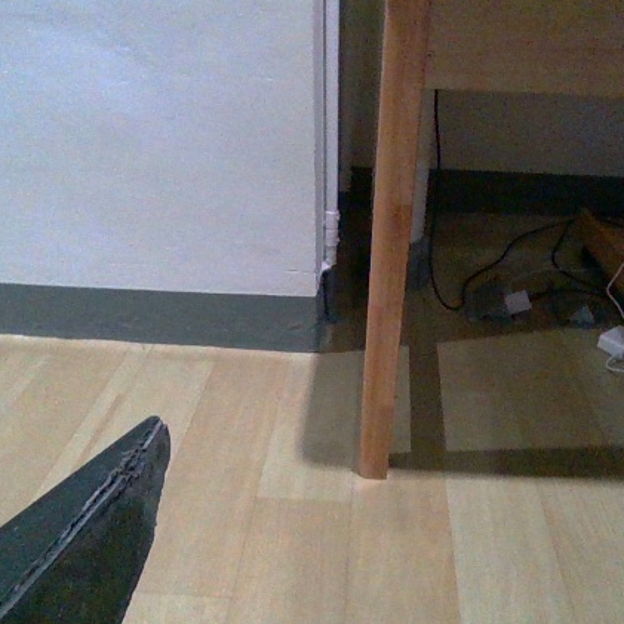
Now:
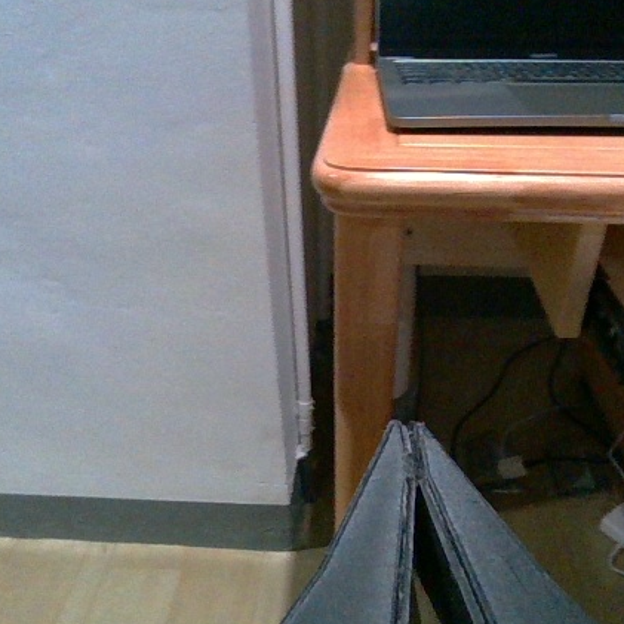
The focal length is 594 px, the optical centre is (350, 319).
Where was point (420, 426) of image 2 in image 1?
on the gripper
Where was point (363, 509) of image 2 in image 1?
on the gripper
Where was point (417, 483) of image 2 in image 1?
on the gripper
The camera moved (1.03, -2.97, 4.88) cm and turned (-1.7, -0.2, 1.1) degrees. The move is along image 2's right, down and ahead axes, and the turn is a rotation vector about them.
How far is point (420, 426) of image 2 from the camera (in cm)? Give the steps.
In image 1: it moves with the camera, so can't triangulate
Estimated depth ≈ 9.7 cm
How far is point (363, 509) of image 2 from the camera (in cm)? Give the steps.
In image 1: it moves with the camera, so can't triangulate
Estimated depth ≈ 7.6 cm
